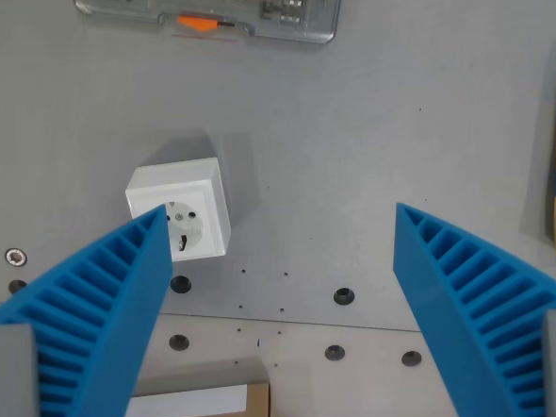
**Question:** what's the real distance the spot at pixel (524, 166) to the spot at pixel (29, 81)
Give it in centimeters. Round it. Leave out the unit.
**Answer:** 37

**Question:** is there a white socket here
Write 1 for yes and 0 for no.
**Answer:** 1

